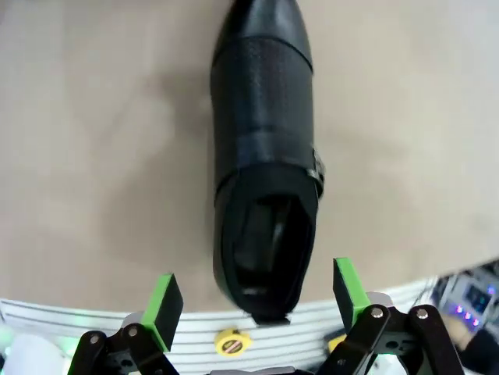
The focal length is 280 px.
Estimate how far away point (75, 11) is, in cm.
17.3
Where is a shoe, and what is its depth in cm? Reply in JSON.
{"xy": [265, 165], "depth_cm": 16.5}
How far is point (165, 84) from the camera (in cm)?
21.7
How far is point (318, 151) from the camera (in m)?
0.27
